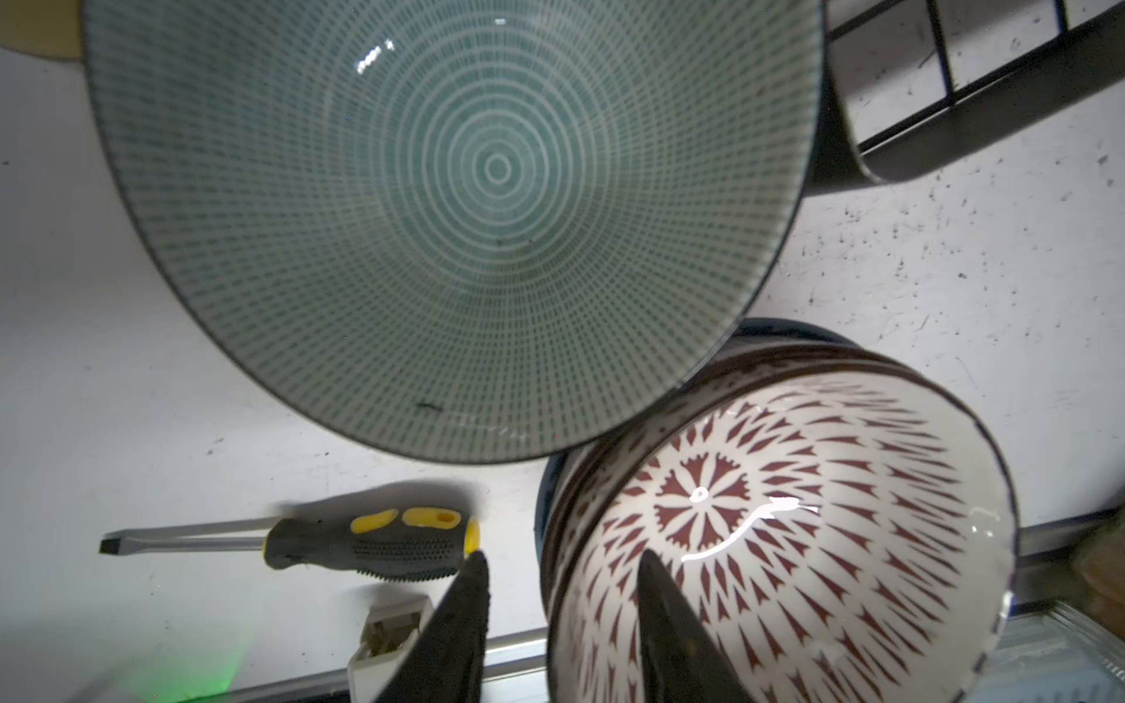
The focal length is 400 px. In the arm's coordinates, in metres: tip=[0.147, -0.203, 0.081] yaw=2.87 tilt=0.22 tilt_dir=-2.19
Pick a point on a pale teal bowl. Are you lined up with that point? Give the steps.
Pale teal bowl: pixel (450, 201)
Where the gripper would land: (556, 571)
Error right in the picture ≈ -0.025 m
Error up in the picture ≈ 0.080 m
Picture right, in the arm's axes = (cos(yaw), sin(yaw)) = (cos(2.87), sin(2.87)) = (-0.963, 0.268)
Picture up, in the arm's axes = (-sin(yaw), cos(yaw)) = (-0.268, -0.963)
Move = error right × picture right + error up × picture up = -0.025 × (-0.963, 0.268) + 0.080 × (-0.268, -0.963) = (0.003, -0.084) m
New position = tip + move = (0.147, -0.203) + (0.003, -0.084) = (0.150, -0.287) m
Length of the move = √(0.003² + (-0.084)²) = 0.084 m
Lined up (within 0.02 m)? 0.084 ≥ 0.02, so no
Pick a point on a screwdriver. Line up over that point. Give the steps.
Screwdriver: pixel (365, 542)
Where the gripper would land: (556, 571)
Error right in the picture ≈ -0.070 m
Error up in the picture ≈ -0.037 m (measured in the arm's xy plane; from this camera angle, the point appears above the landing spot)
Picture right, in the arm's axes = (cos(yaw), sin(yaw)) = (cos(2.87), sin(2.87)) = (-0.963, 0.268)
Picture up, in the arm's axes = (-sin(yaw), cos(yaw)) = (-0.268, -0.963)
Move = error right × picture right + error up × picture up = -0.070 × (-0.963, 0.268) + (-0.037) × (-0.268, -0.963) = (0.077, 0.017) m
New position = tip + move = (0.147, -0.203) + (0.077, 0.017) = (0.224, -0.186) m
Length of the move = √(0.077² + 0.017²) = 0.079 m
Lined up already (within 0.02 m)? 0.079 ≥ 0.02, so no
